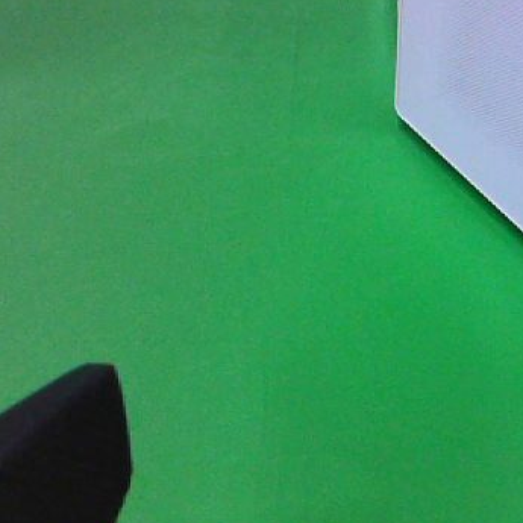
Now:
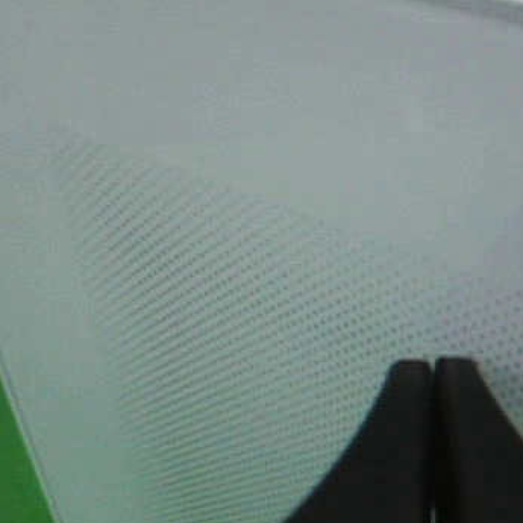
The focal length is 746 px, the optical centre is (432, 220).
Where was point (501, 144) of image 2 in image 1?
out of view
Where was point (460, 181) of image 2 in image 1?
out of view
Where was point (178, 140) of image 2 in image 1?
out of view
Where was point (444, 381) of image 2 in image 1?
on the gripper
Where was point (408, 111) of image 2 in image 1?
out of view
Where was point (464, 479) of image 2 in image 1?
on the gripper
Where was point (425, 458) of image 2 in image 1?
on the gripper
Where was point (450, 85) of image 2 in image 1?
out of view
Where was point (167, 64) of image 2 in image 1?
out of view
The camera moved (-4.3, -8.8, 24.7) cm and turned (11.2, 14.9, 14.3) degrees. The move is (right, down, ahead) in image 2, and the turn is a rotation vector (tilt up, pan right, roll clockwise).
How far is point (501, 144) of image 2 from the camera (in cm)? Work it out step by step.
Match in image 1: out of view, so can't triangulate
Estimated depth: about 10.0 cm
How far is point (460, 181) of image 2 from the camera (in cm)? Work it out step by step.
Match in image 1: out of view, so can't triangulate
Estimated depth: about 10.6 cm
